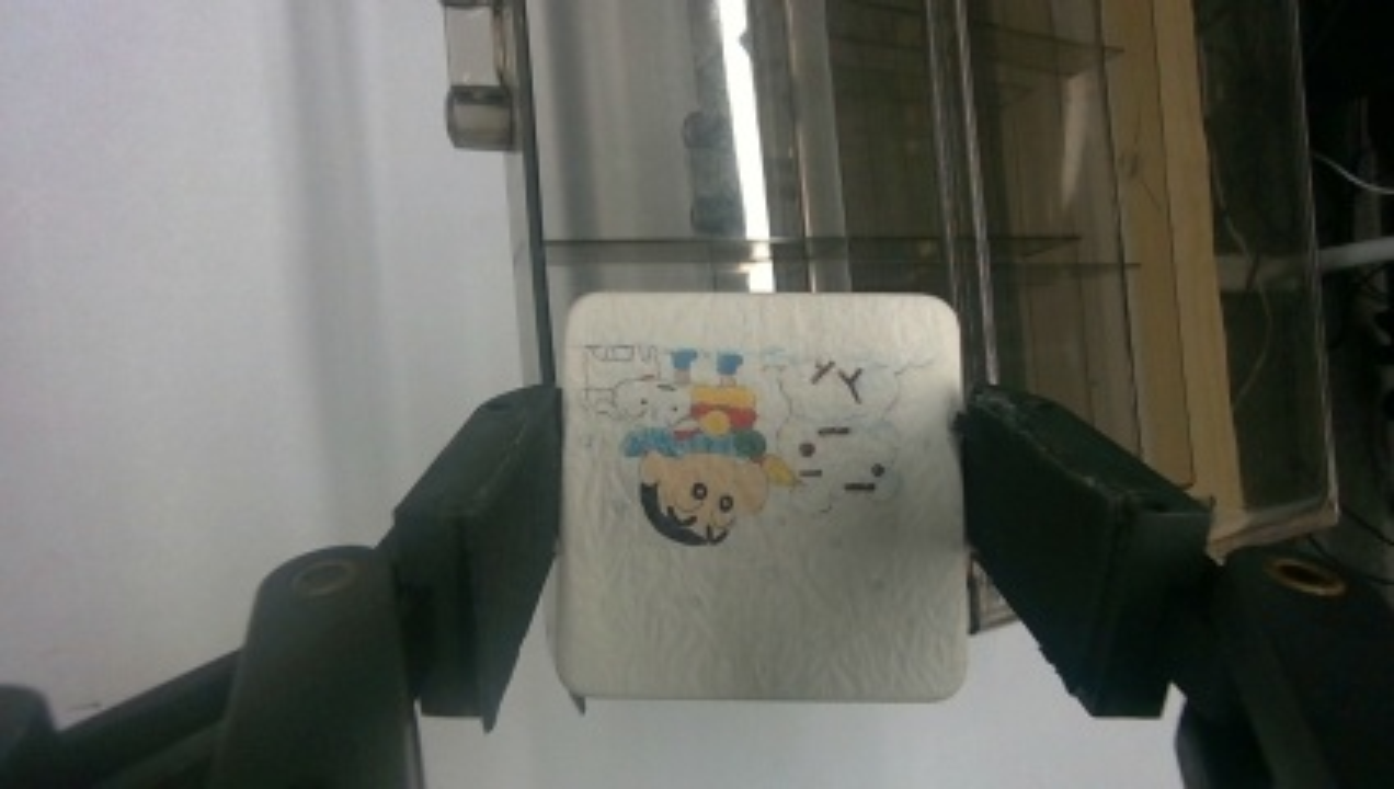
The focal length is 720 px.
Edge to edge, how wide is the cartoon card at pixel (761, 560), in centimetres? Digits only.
4.9
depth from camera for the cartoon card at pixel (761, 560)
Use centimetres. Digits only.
8.6
